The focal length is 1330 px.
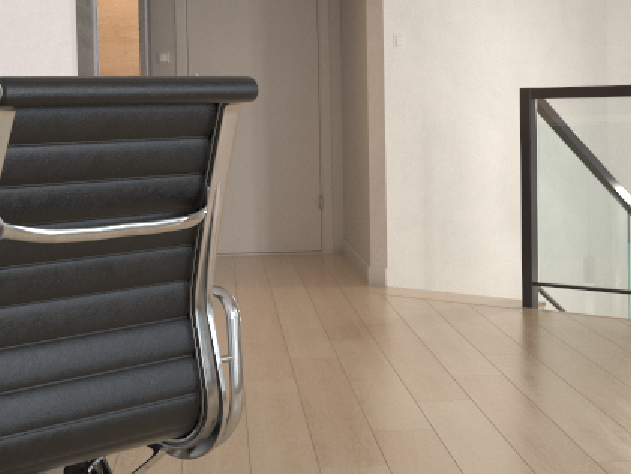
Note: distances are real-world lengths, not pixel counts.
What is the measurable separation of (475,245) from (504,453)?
3942 millimetres

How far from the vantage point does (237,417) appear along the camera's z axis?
6.90 ft

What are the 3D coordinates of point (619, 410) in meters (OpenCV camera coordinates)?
(0.92, 0.52, 4.17)

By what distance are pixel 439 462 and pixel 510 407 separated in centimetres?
70

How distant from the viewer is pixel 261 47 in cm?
838

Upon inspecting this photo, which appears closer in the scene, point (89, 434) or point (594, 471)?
point (89, 434)

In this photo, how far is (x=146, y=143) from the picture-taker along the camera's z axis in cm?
187

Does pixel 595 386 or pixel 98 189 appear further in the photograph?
pixel 595 386

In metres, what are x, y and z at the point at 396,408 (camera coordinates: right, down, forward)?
(0.25, 0.53, 4.20)

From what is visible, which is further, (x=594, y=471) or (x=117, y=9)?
(x=117, y=9)

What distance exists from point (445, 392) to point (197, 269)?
99.3 inches

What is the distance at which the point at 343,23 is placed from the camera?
321 inches

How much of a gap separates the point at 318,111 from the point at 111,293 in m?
6.59

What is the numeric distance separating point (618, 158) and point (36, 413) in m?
4.41

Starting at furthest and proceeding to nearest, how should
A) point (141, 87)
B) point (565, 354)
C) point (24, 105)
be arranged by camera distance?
point (565, 354)
point (141, 87)
point (24, 105)

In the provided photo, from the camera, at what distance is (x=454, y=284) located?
7418 millimetres

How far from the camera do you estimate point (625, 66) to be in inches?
337

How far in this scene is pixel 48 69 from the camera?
3.81m

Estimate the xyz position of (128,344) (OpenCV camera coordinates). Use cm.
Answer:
(-28, 16, 196)

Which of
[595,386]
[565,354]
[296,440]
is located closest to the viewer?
[296,440]

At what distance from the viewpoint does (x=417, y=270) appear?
7.15 metres

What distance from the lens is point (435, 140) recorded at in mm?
7219

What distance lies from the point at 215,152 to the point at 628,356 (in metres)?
3.38
